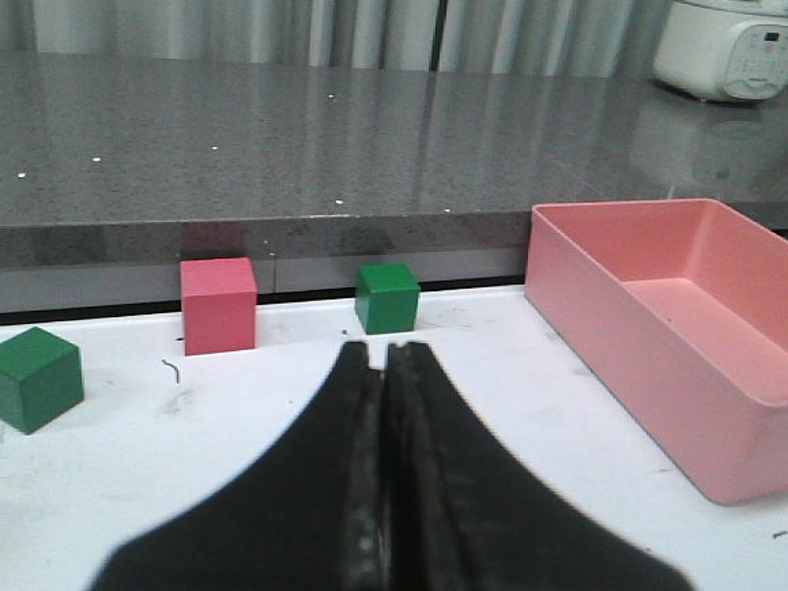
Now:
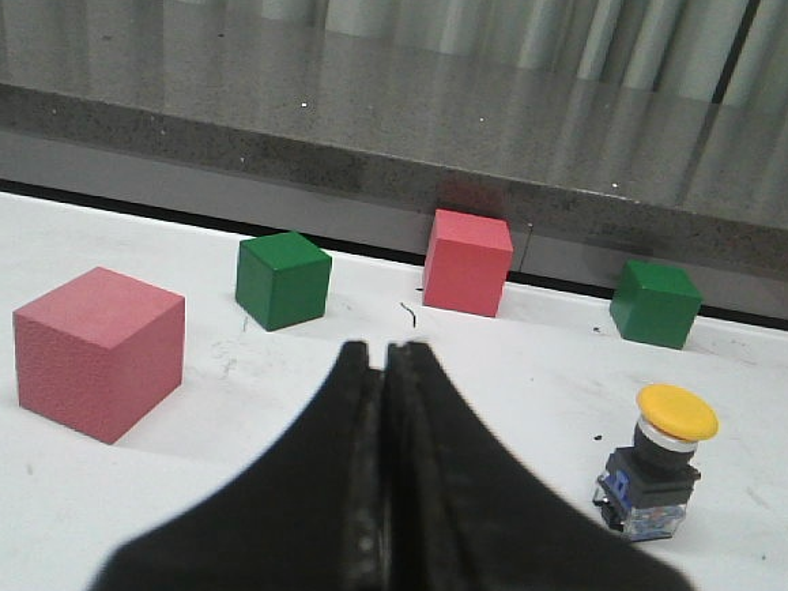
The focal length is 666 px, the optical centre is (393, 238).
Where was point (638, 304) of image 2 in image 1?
[372, 305]
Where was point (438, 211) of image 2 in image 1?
[183, 263]
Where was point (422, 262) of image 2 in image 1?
[178, 308]
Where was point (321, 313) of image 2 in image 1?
[81, 397]
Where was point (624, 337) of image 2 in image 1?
[367, 332]
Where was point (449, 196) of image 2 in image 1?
[191, 246]
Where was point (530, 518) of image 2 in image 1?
on the gripper
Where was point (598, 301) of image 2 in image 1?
[344, 302]
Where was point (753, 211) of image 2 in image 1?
[452, 199]
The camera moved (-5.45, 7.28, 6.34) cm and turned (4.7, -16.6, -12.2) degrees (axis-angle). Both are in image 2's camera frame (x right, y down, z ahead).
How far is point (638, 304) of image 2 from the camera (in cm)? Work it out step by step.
In image 1: (372, 305)
Lens distortion: small
With the camera's turn undone = (372, 305) rotated by (-4.7, 16.6, 12.2) degrees = (548, 379)
Parallax in x = 548 - 638 = -90 px
Pixels from centre = 548 - 393 = 155 px
Depth = (focal length · move right - pixels from centre · move ahead) / parallax = (666 · (-5.45) - 155 · 6.34) / (-90) = (-3629.7 - 982.7) / (-90) = -4612.4 / (-90) = 51.2 cm
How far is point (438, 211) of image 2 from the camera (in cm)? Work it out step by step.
In image 1: (183, 263)
Lens distortion: small
With the camera's turn undone = (183, 263) rotated by (-4.7, 16.6, 12.2) degrees = (375, 292)
Parallax in y = 292 - 211 = 81 px
Pixels from centre = 292 - 238 = 54 px
Depth = (focal length · move down - pixels from centre · move ahead) / parallax = (666 · 7.28 - 54 · 6.34) / 81 = (4848.48 - 342.36) / 81 = 4506.12 / 81 = 55.6 cm
